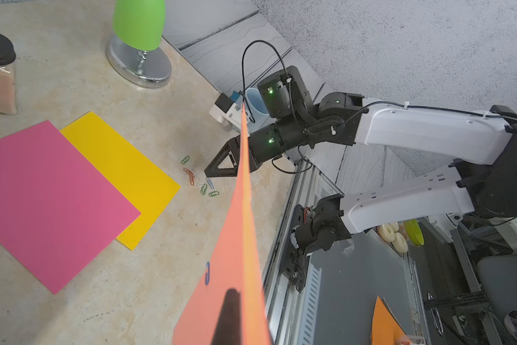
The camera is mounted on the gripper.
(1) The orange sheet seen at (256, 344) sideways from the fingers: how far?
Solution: right 5 mm
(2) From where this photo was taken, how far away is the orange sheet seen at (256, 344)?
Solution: 60 mm
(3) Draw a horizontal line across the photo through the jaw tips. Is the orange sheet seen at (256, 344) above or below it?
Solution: below
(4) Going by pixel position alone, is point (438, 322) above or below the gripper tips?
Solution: below
